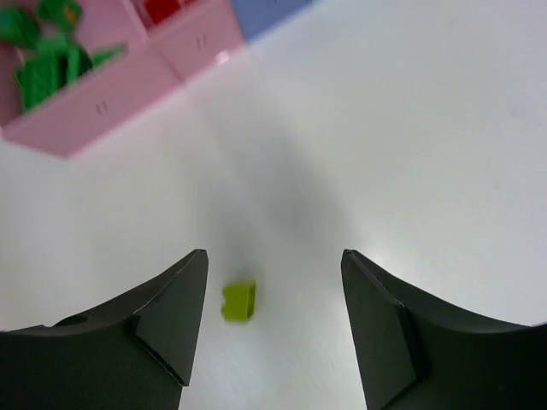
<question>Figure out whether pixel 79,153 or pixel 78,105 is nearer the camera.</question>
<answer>pixel 78,105</answer>
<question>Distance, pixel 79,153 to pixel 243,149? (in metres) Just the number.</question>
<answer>0.173</answer>
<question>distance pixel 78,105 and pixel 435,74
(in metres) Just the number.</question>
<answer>0.322</answer>
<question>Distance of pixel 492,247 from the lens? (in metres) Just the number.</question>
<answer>0.289</answer>
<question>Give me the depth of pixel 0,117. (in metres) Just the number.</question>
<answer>0.299</answer>
